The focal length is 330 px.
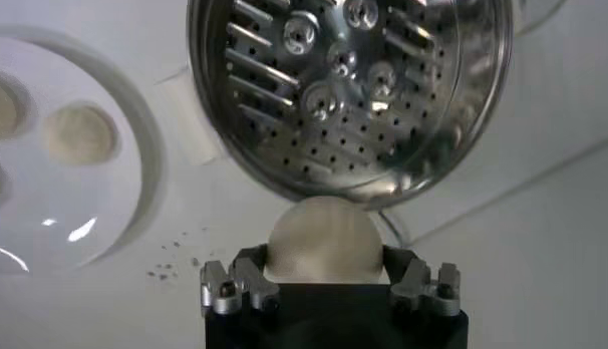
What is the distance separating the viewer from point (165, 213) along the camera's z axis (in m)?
0.510

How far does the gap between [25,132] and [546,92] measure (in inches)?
32.41

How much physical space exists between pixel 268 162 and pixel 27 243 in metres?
0.400

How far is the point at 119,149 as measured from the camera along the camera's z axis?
46.0cm

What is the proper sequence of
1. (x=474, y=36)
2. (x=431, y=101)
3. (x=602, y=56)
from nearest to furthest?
(x=474, y=36), (x=431, y=101), (x=602, y=56)

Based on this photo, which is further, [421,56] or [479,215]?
[479,215]

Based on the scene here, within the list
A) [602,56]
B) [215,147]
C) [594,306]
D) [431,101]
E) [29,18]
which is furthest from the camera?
[594,306]

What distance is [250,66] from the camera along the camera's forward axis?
13.43 inches

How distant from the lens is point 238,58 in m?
0.338

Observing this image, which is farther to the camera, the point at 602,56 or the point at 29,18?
the point at 602,56

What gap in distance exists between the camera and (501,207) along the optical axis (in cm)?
60.7

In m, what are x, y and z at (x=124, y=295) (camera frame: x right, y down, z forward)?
(-0.289, 0.195, 0.531)

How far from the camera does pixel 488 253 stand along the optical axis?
630 mm

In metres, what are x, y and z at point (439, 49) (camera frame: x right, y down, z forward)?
(0.154, -0.142, 0.368)

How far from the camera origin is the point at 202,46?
0.925 feet

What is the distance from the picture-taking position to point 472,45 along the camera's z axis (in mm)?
349

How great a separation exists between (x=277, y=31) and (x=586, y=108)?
0.610 meters

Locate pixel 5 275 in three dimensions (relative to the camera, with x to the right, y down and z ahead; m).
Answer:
(-0.443, 0.149, 0.492)

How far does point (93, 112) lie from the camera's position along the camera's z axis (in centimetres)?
44.1

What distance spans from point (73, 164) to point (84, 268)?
0.549 ft

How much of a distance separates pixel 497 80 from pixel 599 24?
43.8 centimetres

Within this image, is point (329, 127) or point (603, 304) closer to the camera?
point (329, 127)

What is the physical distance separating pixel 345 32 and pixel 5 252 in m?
0.563
